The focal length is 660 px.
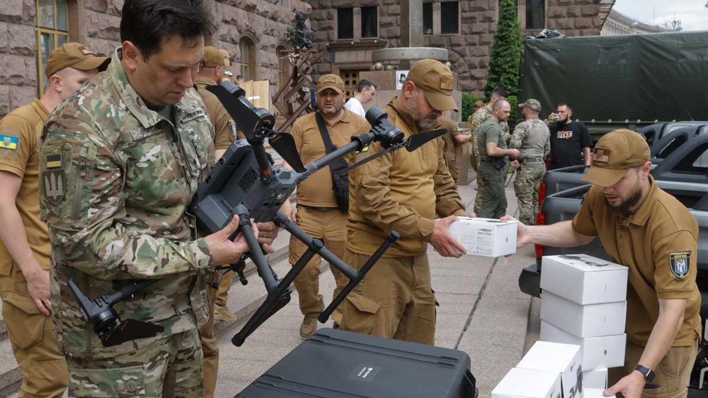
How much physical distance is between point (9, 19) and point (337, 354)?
9.09m

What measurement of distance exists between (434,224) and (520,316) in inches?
121

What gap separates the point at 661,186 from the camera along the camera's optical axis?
4.90 meters

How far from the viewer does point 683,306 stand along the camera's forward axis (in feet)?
9.65

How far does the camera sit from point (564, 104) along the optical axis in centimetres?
1078

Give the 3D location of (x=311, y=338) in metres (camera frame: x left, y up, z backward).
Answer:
(0.18, -0.59, -2.79)

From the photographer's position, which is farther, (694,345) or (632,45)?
(632,45)

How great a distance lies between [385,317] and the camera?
140 inches

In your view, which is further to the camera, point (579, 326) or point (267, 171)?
point (579, 326)

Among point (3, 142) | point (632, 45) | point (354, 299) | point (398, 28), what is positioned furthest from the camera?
point (398, 28)

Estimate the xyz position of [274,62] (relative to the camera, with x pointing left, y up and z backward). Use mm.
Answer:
(2214, 3774, -18375)

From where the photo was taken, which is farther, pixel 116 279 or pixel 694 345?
pixel 694 345

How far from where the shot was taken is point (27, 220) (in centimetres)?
307

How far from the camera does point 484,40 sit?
2694 centimetres

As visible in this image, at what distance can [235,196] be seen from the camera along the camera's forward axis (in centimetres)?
219

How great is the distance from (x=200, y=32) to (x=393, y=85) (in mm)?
11063

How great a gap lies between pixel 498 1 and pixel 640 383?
84.5ft

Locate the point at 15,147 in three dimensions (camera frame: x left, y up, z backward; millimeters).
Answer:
(1502, 227, -2939)

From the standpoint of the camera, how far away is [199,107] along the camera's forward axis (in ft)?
8.06

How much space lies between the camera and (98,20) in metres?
11.4

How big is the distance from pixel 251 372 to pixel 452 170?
6.84 feet

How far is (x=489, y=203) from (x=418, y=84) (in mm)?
6636

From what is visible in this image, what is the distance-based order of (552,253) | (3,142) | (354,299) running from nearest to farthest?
(3,142)
(354,299)
(552,253)
